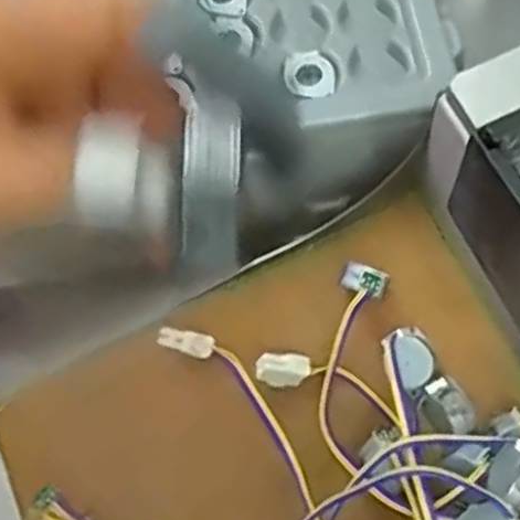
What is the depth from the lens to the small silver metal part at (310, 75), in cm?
34.4
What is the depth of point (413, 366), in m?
0.323
